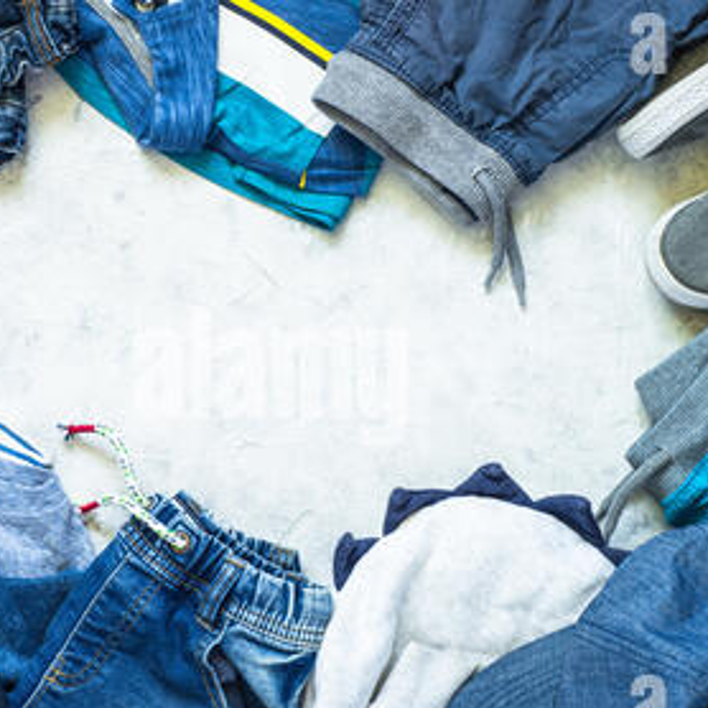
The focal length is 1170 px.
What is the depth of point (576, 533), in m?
0.811
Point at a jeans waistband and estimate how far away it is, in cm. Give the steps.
Location: (230, 574)
Opposite edges: (131, 520), (324, 627)
Size in the image = sqrt((324 - 131)^2 + (627 - 520)^2) = 221 px
Actual size: about 15.0 cm
Depth = focal length * actual size / size in the image = 1170 * 15.0 / 221 = 79.4 cm
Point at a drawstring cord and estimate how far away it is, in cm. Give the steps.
Location: (502, 238)
Opposite edges: (485, 169), (523, 306)
Size in the image = sqrt((523 - 485)^2 + (306 - 169)^2) = 142 px
Actual size: about 10.5 cm
Depth = focal length * actual size / size in the image = 1170 * 10.5 / 142 = 86.5 cm
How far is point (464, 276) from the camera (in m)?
0.880
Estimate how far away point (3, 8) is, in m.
0.824
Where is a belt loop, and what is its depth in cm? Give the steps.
Location: (220, 592)
Opposite edges: (205, 622), (233, 561)
Size in the image = sqrt((233 - 205)^2 + (622 - 561)^2) = 67 px
Actual size: about 4.5 cm
Depth = focal length * actual size / size in the image = 1170 * 4.5 / 67 = 78.6 cm
